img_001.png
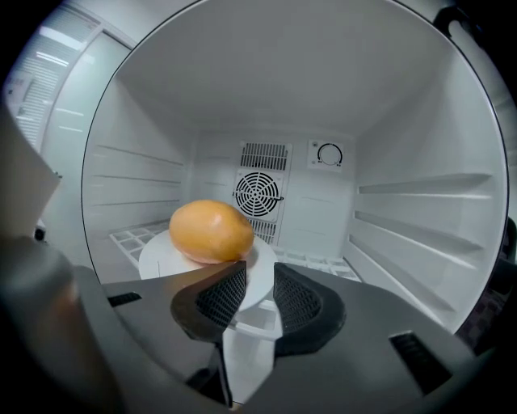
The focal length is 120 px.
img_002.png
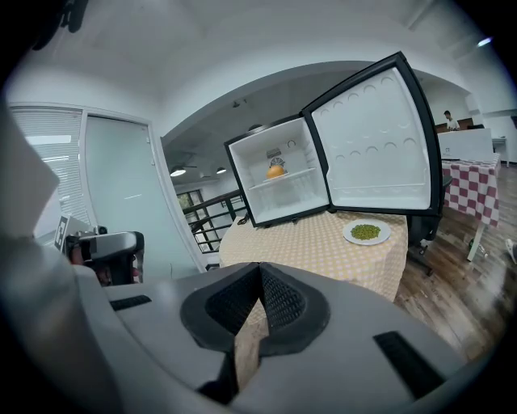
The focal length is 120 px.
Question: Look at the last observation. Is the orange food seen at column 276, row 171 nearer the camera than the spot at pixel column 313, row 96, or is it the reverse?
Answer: The orange food seen at column 276, row 171

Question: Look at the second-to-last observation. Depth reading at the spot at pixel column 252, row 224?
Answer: Approx. 231 mm

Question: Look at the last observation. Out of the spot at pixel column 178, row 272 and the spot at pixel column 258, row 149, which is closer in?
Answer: The spot at pixel column 258, row 149

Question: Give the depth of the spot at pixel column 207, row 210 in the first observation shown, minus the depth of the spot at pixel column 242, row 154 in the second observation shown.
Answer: -576 mm

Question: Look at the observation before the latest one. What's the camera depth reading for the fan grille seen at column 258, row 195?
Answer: Approx. 213 mm

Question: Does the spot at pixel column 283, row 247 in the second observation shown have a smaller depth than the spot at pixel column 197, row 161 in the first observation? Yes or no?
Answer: No

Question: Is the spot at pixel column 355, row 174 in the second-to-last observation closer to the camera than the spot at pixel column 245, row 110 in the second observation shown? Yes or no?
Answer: Yes

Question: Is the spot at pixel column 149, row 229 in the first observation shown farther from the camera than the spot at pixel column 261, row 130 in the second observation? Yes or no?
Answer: No

